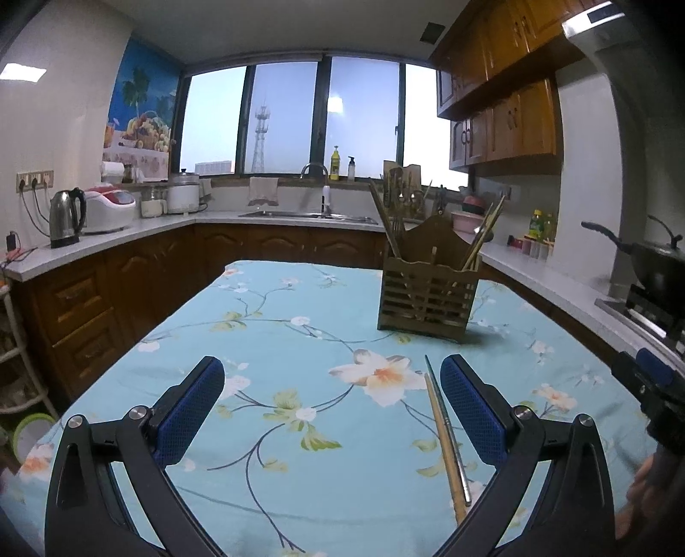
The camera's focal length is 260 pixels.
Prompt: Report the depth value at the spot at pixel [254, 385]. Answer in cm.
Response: 26.2

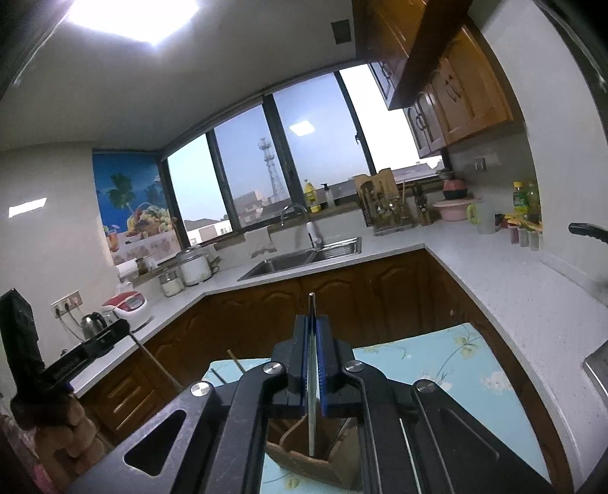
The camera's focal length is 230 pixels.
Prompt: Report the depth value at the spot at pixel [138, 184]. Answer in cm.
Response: 173.7

